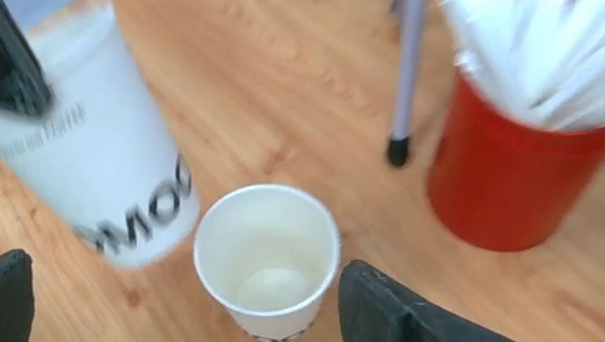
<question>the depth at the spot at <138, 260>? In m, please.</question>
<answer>It's roughly 0.285 m from the lens.</answer>
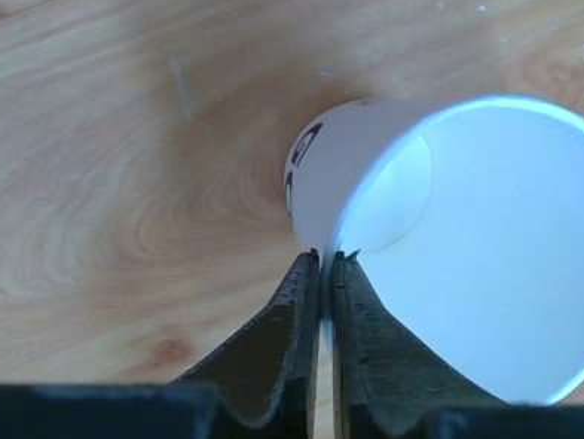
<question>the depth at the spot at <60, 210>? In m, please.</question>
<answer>It's roughly 0.241 m from the lens.</answer>
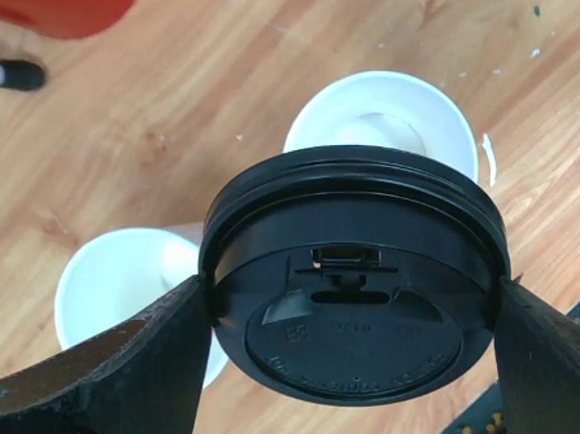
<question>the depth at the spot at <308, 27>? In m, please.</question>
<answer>It's roughly 0.354 m from the lens.</answer>
